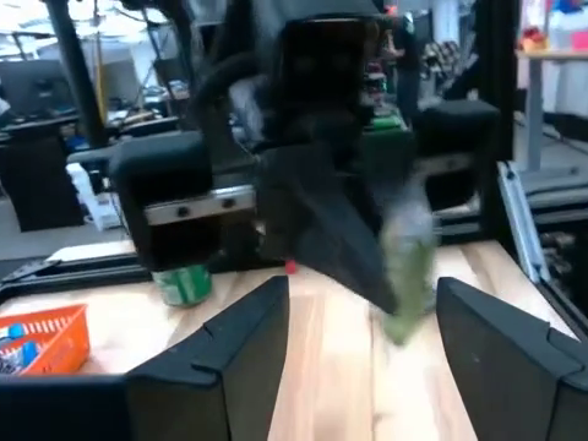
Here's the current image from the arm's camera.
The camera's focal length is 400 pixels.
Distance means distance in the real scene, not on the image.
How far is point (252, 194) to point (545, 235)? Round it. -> ~0.49 meters
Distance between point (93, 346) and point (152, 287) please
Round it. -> ~0.12 meters
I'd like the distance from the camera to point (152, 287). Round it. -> ~0.58 meters
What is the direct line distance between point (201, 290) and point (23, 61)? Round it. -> ~4.32 meters
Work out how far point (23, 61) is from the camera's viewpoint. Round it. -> ~3.81 meters
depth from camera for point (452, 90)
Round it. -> ~0.46 meters
